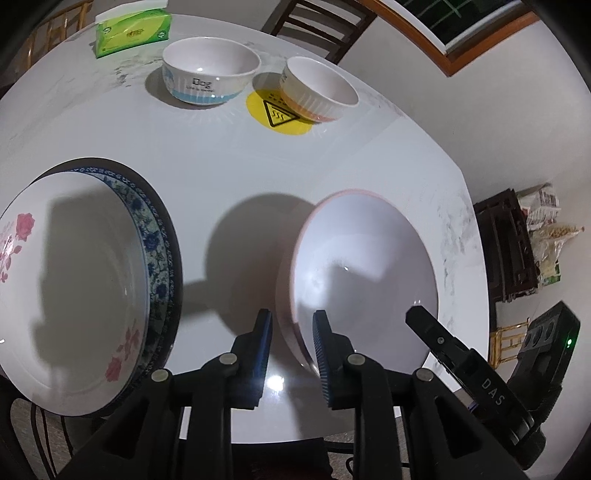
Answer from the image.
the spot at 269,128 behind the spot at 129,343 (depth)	13.5 centimetres
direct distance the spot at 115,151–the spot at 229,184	12.8 centimetres
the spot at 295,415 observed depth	17.1 centimetres
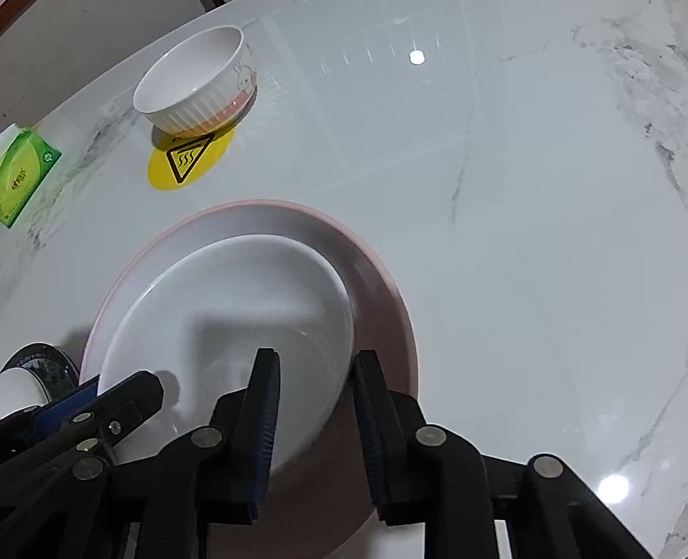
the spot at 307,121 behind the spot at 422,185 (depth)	5.5 centimetres
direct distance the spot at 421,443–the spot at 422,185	18.8 centimetres
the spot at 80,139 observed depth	43.1 centimetres
